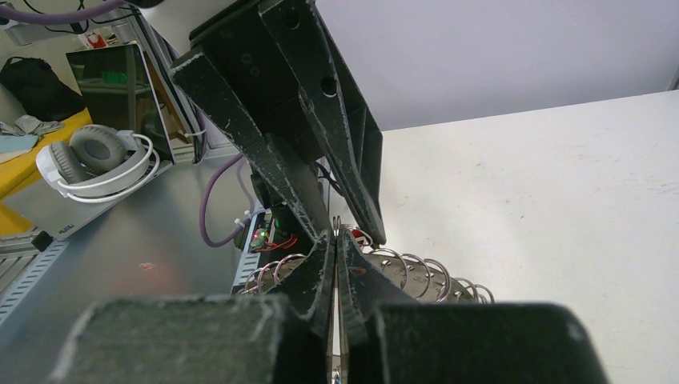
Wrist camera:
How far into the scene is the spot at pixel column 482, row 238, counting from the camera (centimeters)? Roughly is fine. Roughly 45 cm from the viewpoint.
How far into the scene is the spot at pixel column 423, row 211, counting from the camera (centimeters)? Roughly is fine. Roughly 51 cm from the viewpoint.
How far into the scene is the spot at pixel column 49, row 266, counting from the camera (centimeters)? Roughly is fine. Roughly 56 cm from the viewpoint.
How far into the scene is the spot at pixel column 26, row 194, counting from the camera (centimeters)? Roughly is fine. Roughly 72 cm from the viewpoint.
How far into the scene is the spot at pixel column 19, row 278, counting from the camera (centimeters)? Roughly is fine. Roughly 54 cm from the viewpoint.
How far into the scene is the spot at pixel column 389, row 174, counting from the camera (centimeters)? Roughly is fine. Roughly 60 cm from the viewpoint.
